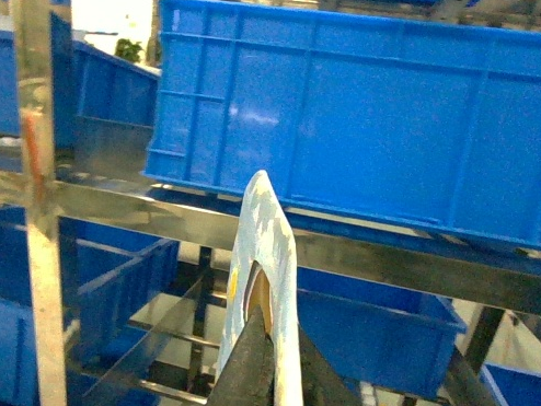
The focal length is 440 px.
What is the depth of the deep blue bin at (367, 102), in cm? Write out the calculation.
Real span ~ 16.0 cm
Edge pixels: (357, 216), (376, 18)
Span in pixels = sqrt((376 - 357)**2 + (216 - 18)**2) = 199 px
Distance from the camera = focal length * real span / span in pixels = 440 * 16.0 / 199 = 35.4 cm
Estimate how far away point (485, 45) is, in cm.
32.7
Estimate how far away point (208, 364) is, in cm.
141.8
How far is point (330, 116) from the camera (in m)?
0.359
